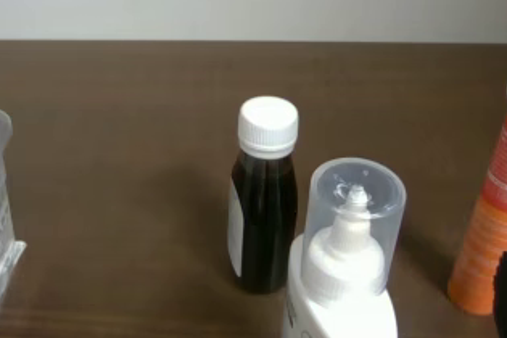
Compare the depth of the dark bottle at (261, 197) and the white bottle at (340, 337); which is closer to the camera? The white bottle
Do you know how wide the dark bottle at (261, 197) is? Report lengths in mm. About 36 mm
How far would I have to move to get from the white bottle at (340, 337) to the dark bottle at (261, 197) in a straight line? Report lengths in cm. About 10.6 cm
